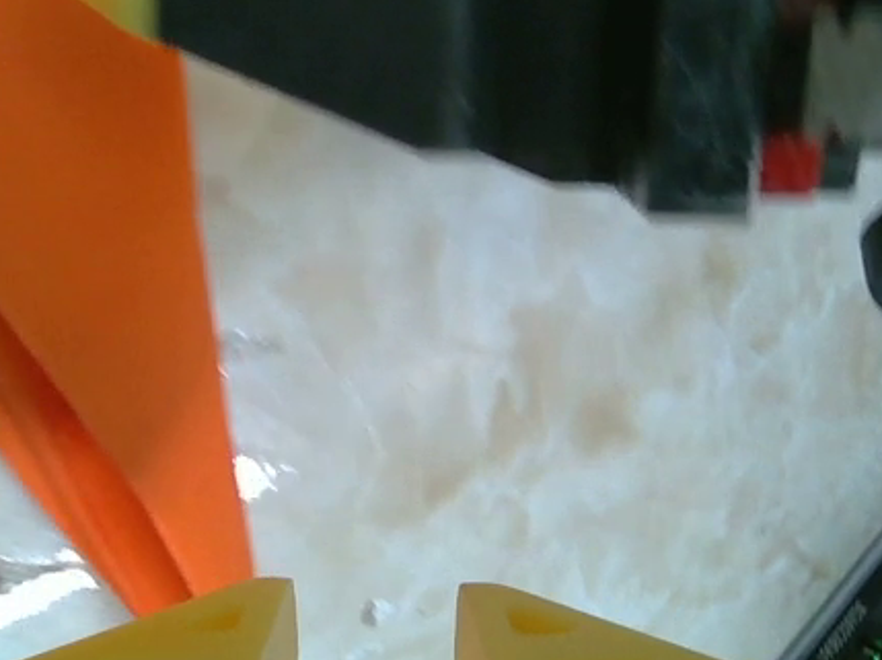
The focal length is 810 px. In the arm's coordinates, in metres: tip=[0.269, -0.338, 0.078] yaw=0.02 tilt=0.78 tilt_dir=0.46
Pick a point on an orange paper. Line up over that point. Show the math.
Orange paper: pixel (77, 235)
Going straight down, the gripper lands at: (139, 480)
Error right in the image ≈ -0.009 m
Error up in the image ≈ 0.042 m
Image right, in the arm's axes = (cos(yaw), sin(yaw)) = (cos(0.02), sin(0.02)) = (1.000, 0.020)
Image up, in the arm's axes = (-sin(yaw), cos(yaw)) = (-0.020, 1.000)
Move = error right · image right + error up · image up = -0.009 · (1.000, 0.020) + 0.042 · (-0.020, 1.000) = (-0.010, 0.042) m
Target = tip + move = (0.269, -0.338) + (-0.010, 0.042) = (0.259, -0.296) m
Distance to move = √((-0.010)² + 0.042²) = 0.043 m
Lined up before moving (within 0.02 m)? 0.043 ≥ 0.02, so no
